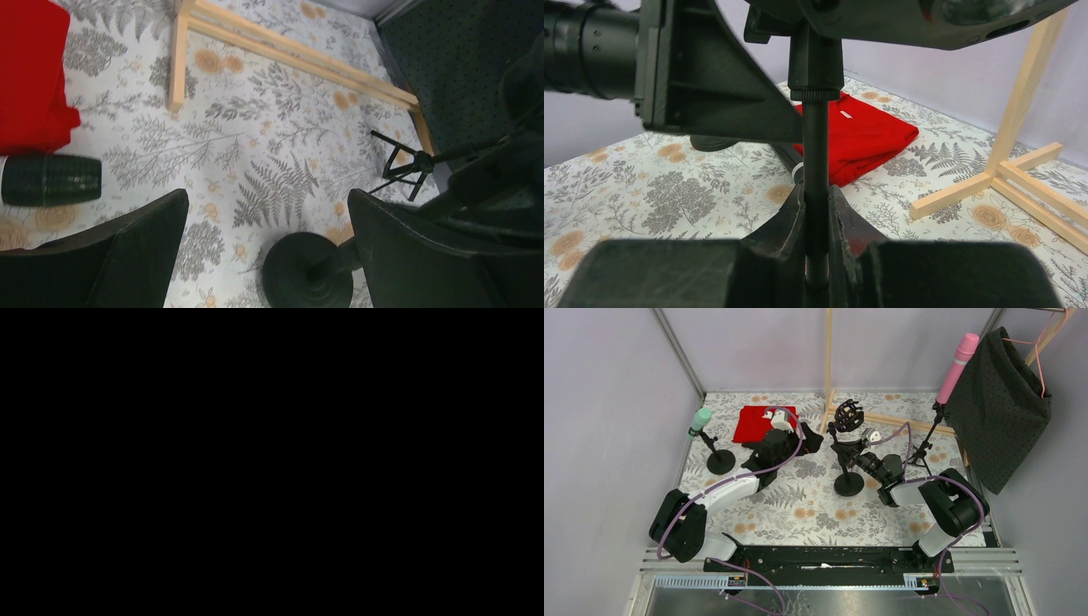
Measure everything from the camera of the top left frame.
[request] The red cloth near (28, 78): left or right of the hand? Answer in a sentence.
[reply] From the hand's current position, the red cloth near (28, 78) is to the left.
[request] Distance the end effector must still advance to draw even with the red cloth near (28, 78)? No need to be exact. Answer in a sentence.
[reply] For the fingertips to be even with the red cloth near (28, 78), the arm must advance 11 cm.
[request] To get my fingers lined up with the black microphone near (50, 180), which way and how far do I move sideways? No need to be exact. Answer in a sentence.
[reply] The arm's lateral step to align the jaws with the black microphone near (50, 180) is 17 cm to the left.
[request] Quick check: fingertips to the black microphone near (50, 180), along the approach axis, how far? No need to be exact. Answer in a sentence.
[reply] For the fingertips to be even with the black microphone near (50, 180), the arm must advance 4 cm.
